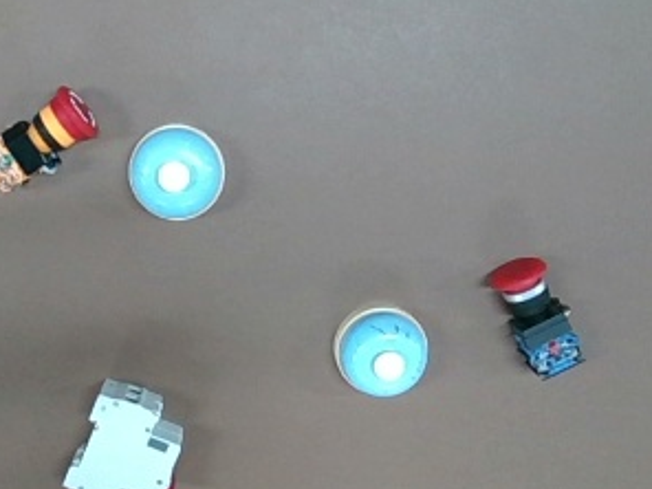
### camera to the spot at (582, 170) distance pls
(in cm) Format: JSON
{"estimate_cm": 60.3}

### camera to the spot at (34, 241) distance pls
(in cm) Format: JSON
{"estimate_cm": 57.0}

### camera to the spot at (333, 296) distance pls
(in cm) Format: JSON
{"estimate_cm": 60.0}

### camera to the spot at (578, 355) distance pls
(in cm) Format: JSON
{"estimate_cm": 59.7}

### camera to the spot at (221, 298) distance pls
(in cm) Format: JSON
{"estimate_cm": 59.2}

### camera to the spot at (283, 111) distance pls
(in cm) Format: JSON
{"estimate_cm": 57.4}

